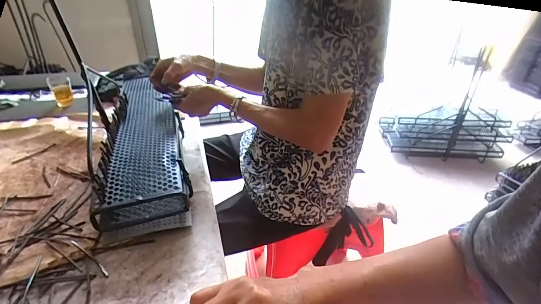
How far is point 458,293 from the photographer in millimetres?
344

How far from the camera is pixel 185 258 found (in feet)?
1.654

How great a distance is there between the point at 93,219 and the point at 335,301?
401mm

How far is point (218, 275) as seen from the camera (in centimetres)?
48.0

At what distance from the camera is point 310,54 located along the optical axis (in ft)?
1.778

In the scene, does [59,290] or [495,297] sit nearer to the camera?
[495,297]

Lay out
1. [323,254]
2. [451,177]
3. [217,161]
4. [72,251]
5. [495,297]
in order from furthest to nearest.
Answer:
[451,177]
[217,161]
[323,254]
[72,251]
[495,297]

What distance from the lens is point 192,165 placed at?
2.448 feet

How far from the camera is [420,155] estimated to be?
1.971m

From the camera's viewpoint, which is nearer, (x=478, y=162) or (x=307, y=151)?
(x=307, y=151)

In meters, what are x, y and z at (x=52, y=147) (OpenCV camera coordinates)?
(-0.549, -0.013, 0.800)

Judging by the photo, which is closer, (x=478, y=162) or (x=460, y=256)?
(x=460, y=256)

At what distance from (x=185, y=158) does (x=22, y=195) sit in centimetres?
33.0

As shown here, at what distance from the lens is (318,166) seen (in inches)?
26.07

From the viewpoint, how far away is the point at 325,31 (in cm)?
50.6

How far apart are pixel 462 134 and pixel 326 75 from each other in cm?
180.6

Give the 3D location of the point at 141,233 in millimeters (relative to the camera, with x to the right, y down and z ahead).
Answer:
(-218, 138, 536)

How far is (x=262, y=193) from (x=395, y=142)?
1461 millimetres

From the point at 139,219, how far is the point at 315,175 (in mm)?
348

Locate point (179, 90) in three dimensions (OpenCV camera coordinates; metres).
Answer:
(-0.208, -0.140, 0.728)

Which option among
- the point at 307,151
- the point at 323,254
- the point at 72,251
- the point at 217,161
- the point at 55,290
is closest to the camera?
the point at 55,290

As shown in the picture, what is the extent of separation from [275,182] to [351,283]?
0.401 meters

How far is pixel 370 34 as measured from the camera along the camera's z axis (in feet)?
1.781
